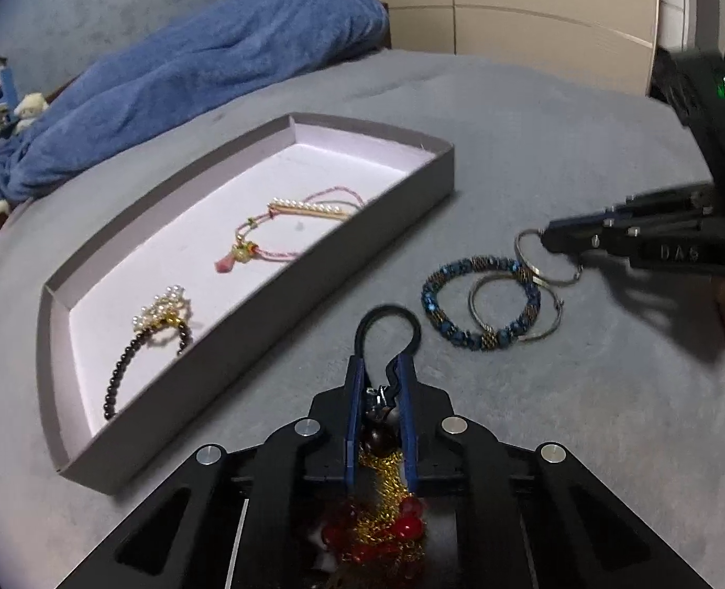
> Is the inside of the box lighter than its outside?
Yes, it's whitish inside.
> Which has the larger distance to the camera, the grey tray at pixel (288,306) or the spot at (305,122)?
The spot at (305,122).
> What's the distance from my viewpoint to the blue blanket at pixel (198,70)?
64.0 cm.
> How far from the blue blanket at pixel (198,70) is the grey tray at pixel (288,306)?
89.3 cm.
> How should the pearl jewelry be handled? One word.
Gently
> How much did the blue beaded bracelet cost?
The photo can't show what it cost.
